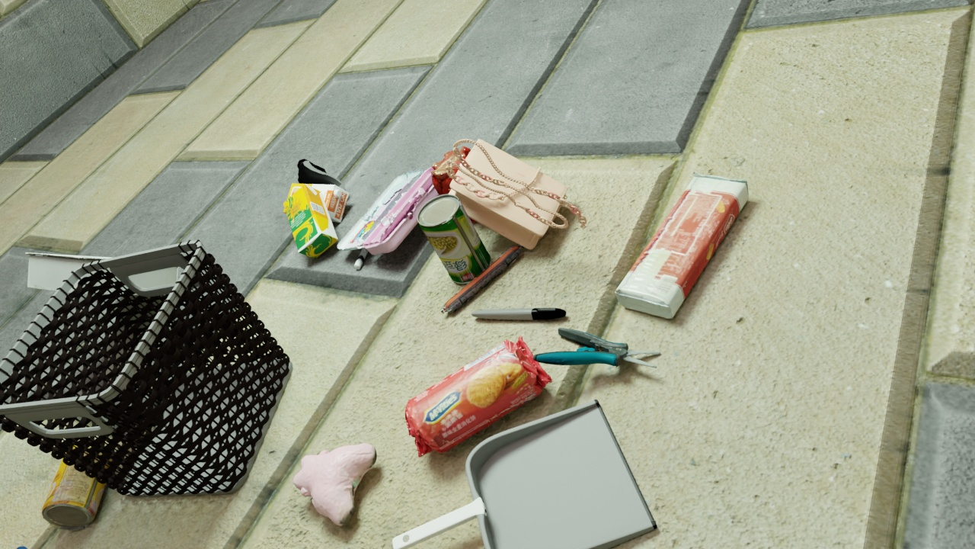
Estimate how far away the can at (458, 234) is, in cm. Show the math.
Edges: (431, 199), (477, 276)
Physical span ≈ 12.8 cm
Span in pixels = √((477 - 431)² + (276 - 199)²) = 90 px
Focal length ≈ 700 px
Depth = focal length × physical span / span in pixels = 700 × 12.8 / 90 = 99.6 cm
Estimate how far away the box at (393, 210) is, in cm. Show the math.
Edges: (430, 168), (358, 249)
Physical span ≈ 18.3 cm
Span in pixels = √((430 - 358)² + (249 - 168)²) = 108 px
Depth = focal length × physical span / span in pixels = 700 × 18.3 / 108 = 118.6 cm
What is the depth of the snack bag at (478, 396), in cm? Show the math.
Edges: (412, 437), (537, 361)
Physical span ≈ 17.2 cm
Span in pixels = √((537 - 412)² + (437 - 361)²) = 146 px
Depth = focal length × physical span / span in pixels = 700 × 17.2 / 146 = 82.5 cm
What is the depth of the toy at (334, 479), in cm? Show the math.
Edges: (369, 443), (332, 522)
Physical span ≈ 10.3 cm
Span in pixels = √((369 - 332)² + (522 - 443)²) = 87 px
Depth = focal length × physical span / span in pixels = 700 × 10.3 / 87 = 82.9 cm
